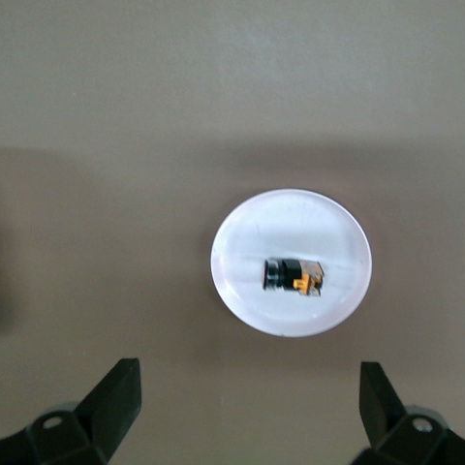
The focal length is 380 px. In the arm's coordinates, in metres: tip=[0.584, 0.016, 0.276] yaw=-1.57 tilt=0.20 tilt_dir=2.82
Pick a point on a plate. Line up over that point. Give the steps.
Plate: pixel (283, 223)
Where the gripper would land: (282, 212)
Offset right in the image: about 0.001 m
Offset up in the image: about -0.014 m
Image right, in the arm's axes = (cos(yaw), sin(yaw)) = (cos(-1.57), sin(-1.57)) = (0.001, -1.000)
Image up, in the arm's axes = (-sin(yaw), cos(yaw)) = (1.000, 0.001)
Move = offset right * image right + offset up * image up = 0.001 * (0.001, -1.000) + (-0.014) * (1.000, 0.001) = (-0.014, -0.001) m
New position = tip + move = (0.584, 0.016) + (-0.014, -0.001) = (0.570, 0.015) m
Distance to move = sqrt((-0.014)^2 + (-0.001)^2) = 0.014 m
Lined up to begin with (within 0.02 m)? 0.014 < 0.02, so yes
